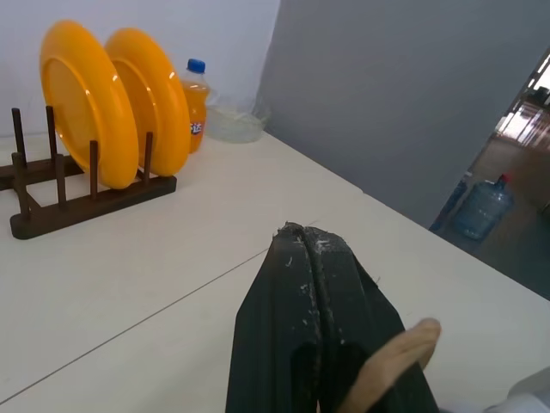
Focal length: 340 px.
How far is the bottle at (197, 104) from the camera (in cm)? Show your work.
Actual size ≈ 12.6 cm
Edge pixels: (192, 58), (202, 136)
Apparent size = √((202 − 192)² + (136 − 58)²) = 79 px
Distance from the camera = focal length × actual size / apparent size = 340 × 12.6 / 79 = 54.2 cm
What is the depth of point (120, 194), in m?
0.417
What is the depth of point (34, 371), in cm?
25.2
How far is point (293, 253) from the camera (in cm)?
7.4
